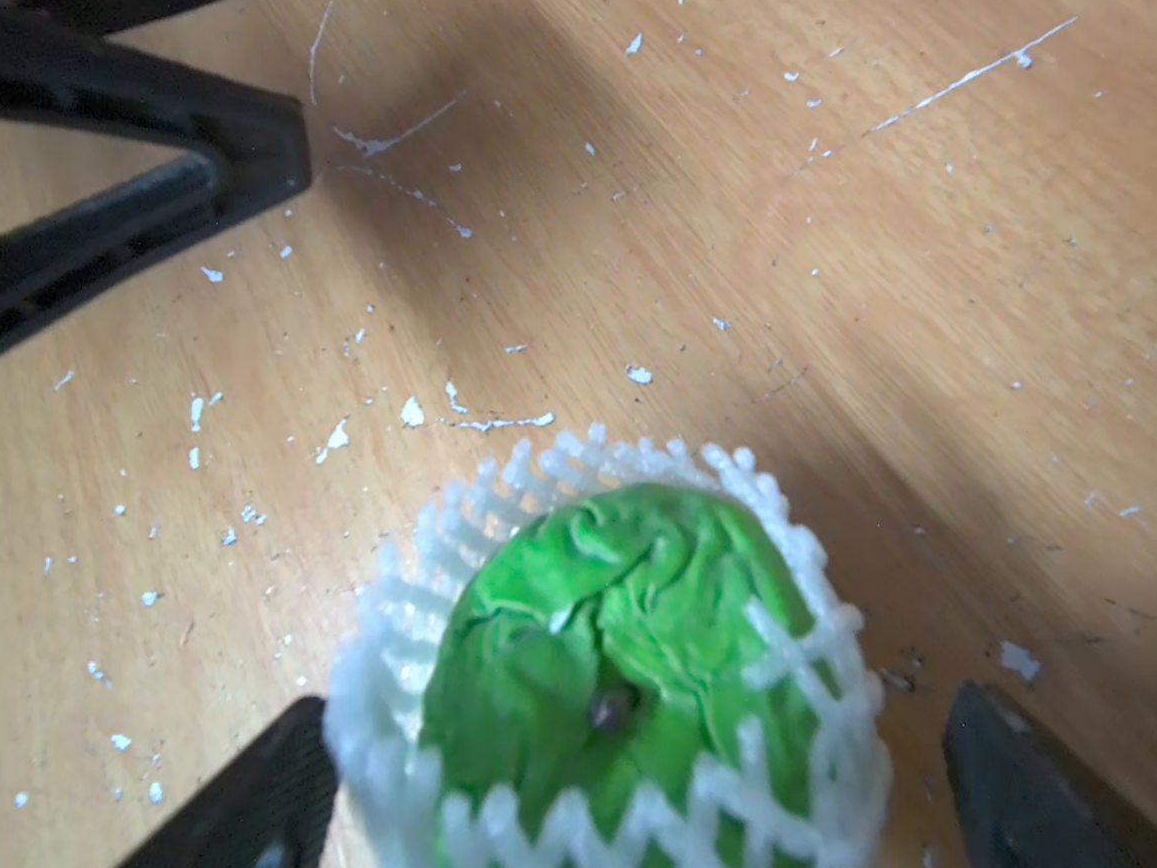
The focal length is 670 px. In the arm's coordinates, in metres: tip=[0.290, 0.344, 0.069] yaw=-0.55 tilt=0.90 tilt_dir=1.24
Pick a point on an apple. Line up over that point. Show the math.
Apple: at (594, 633)
Going straight down, the gripper lands at: (635, 726)
Offset right in the image: about -0.004 m
Offset up in the image: about 0.012 m
Image right, in the arm's axes = (cos(yaw), sin(yaw)) = (cos(-0.55), sin(-0.55)) = (0.853, -0.523)
Image up, in the arm's axes = (-sin(yaw), cos(yaw)) = (0.523, 0.853)
Move = offset right * image right + offset up * image up = -0.004 * (0.853, -0.523) + 0.012 * (0.523, 0.853) = (0.003, 0.012) m
Goal = tip + move = (0.290, 0.344) + (0.003, 0.012) = (0.293, 0.356) m
Length of the move = sqrt(0.003^2 + 0.012^2) = 0.012 m
Lined up before moving (within 0.02 m)? 0.012 < 0.02, so yes
